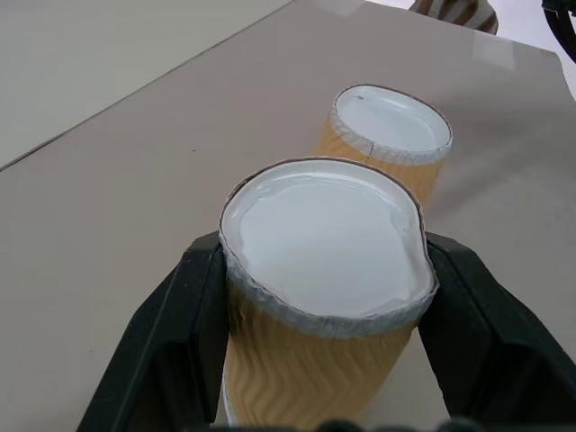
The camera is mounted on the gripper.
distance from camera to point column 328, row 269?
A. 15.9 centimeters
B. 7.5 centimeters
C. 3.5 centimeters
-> B
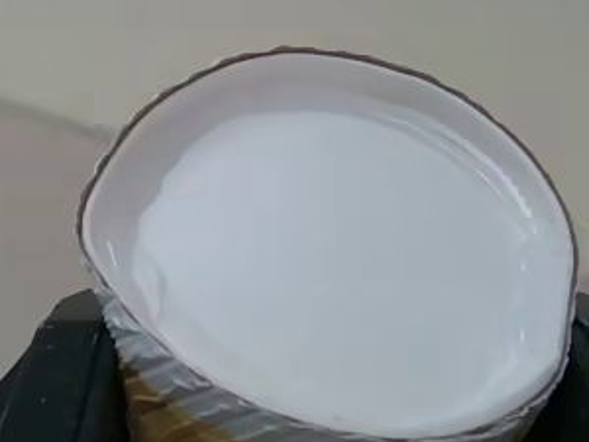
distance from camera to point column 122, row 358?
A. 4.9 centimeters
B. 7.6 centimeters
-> B
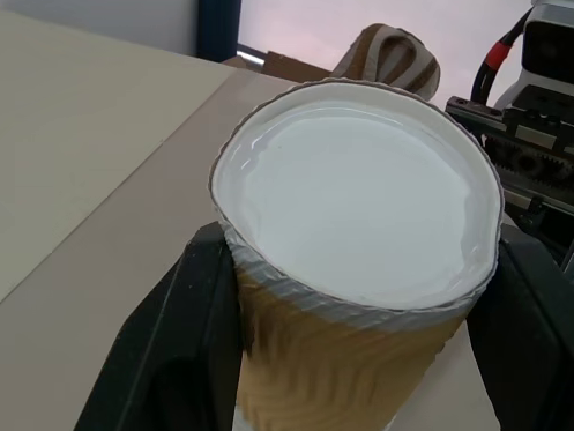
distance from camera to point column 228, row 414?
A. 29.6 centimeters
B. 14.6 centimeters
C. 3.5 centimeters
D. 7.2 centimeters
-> D
